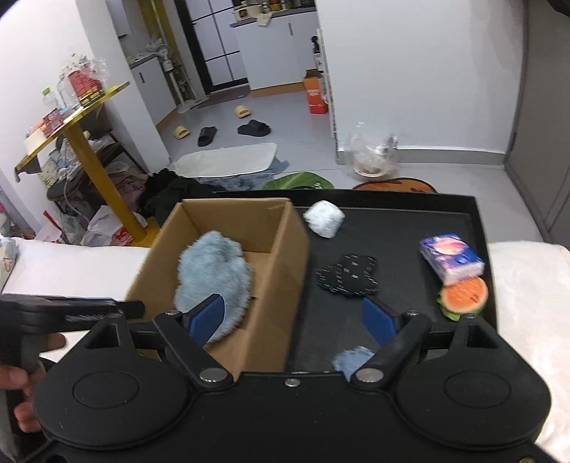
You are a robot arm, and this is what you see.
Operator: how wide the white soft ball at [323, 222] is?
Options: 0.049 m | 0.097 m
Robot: 0.049 m
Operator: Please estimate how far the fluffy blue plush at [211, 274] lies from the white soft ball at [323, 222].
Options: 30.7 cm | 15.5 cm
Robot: 15.5 cm
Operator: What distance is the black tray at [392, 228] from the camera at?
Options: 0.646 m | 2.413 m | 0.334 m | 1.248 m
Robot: 0.334 m
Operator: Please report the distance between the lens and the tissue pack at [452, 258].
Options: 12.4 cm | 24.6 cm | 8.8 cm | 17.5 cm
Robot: 24.6 cm
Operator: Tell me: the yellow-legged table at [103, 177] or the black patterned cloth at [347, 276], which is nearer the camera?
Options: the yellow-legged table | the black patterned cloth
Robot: the black patterned cloth
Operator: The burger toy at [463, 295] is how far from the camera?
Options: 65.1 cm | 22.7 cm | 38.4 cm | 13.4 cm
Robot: 22.7 cm
